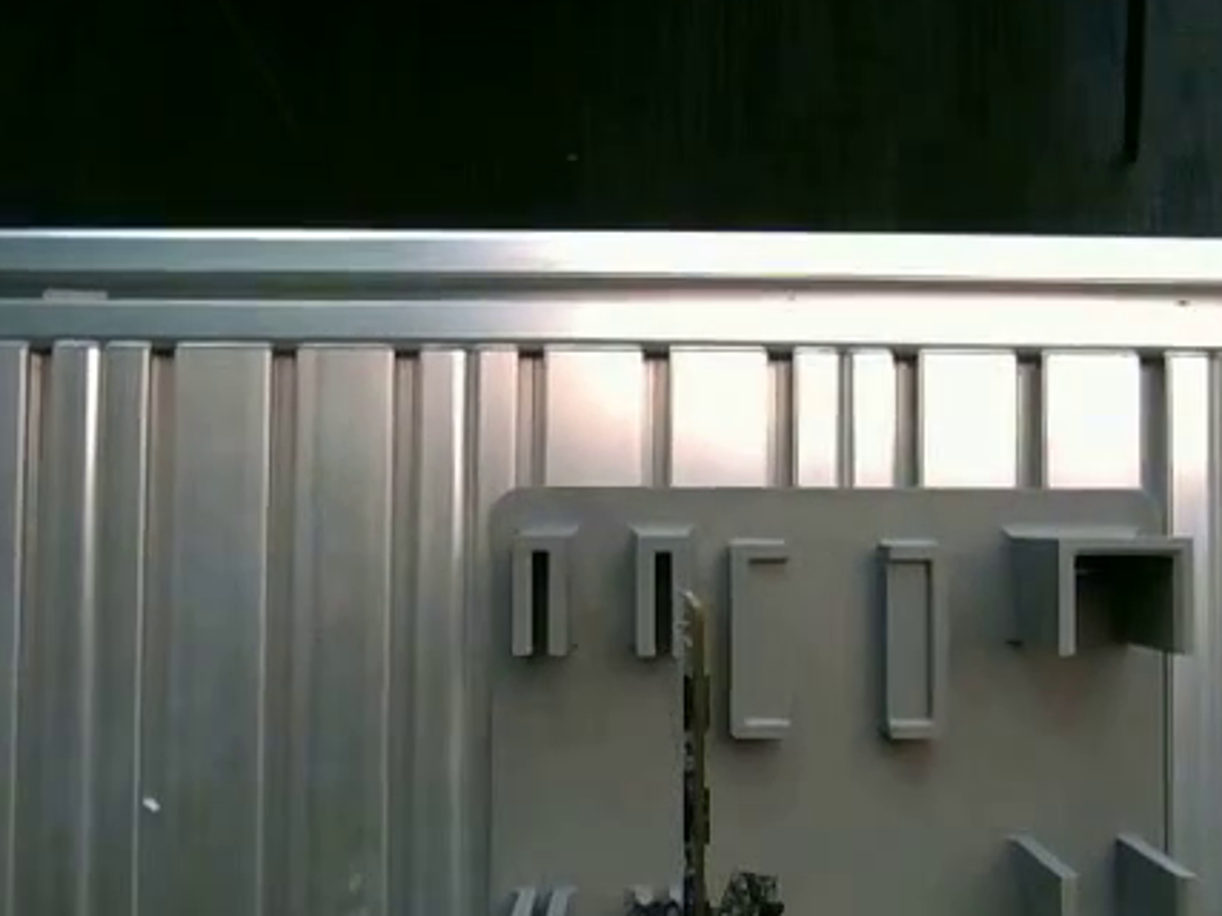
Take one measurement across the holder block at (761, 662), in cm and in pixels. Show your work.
Real span: about 6.0 cm
Edges: (761, 539), (761, 739)
Span in pixels = 739 - 539 = 200 px
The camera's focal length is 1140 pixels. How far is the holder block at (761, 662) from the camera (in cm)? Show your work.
Depth = focal length * real span / span in pixels = 1140 * 6.0 / 200 = 34.2 cm
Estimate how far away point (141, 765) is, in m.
0.36
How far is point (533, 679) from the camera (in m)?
0.35
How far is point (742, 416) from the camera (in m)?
0.36
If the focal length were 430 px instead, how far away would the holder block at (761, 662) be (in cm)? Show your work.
Depth = focal length * real span / span in pixels = 430 * 6.0 / 200 = 12.9 cm
